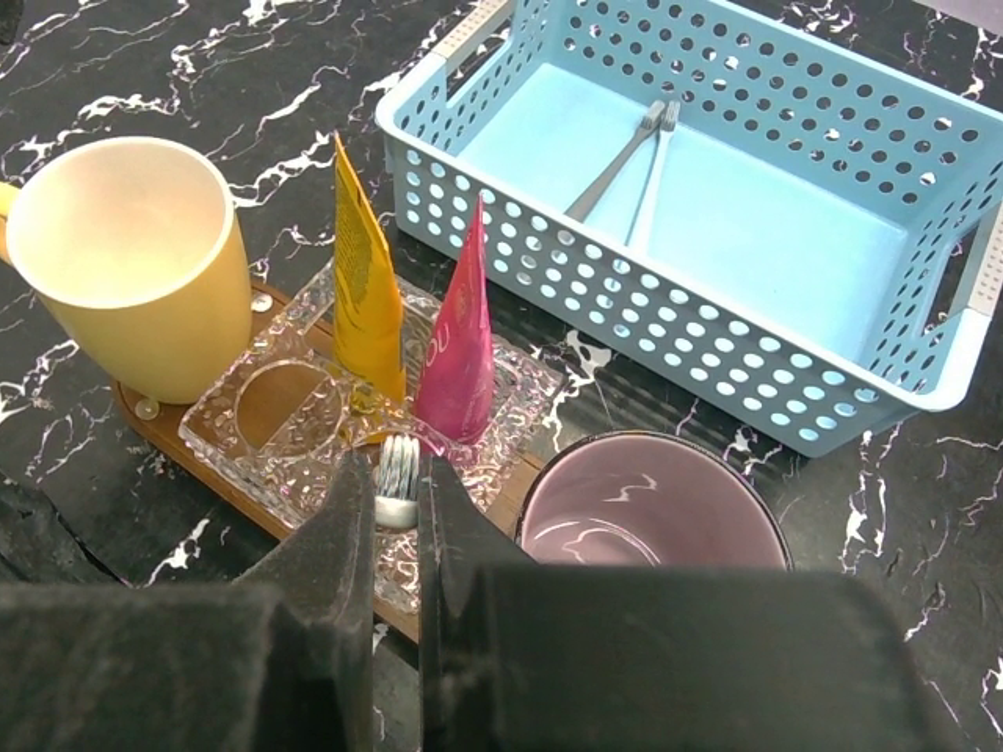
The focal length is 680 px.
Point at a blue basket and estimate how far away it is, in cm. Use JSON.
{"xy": [842, 171], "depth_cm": 42.5}
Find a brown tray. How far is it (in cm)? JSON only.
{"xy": [159, 430], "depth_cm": 31.9}
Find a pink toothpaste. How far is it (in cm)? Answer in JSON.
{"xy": [453, 400], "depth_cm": 21.8}
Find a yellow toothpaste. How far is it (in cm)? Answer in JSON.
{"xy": [367, 281], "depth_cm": 20.3}
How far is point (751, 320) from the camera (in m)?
0.293
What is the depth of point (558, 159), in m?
0.443
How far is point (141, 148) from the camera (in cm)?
26.6
